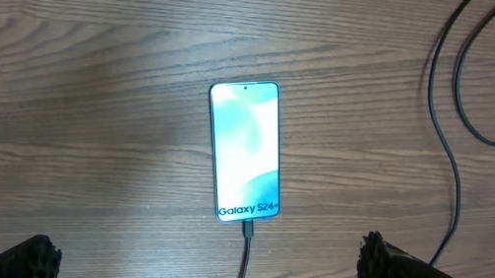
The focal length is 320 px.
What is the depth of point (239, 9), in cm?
33.3
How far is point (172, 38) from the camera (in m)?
0.328
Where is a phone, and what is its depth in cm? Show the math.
Pixel: (245, 150)
Endpoints: (244, 83), (250, 219)
Size in the image = √((250 − 244)² + (219 − 83)²) = 136 px
Real size ≈ 15.6 cm
Depth = focal length × real size / size in the image = 320 × 15.6 / 136 = 36.7 cm
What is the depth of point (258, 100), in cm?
34.7
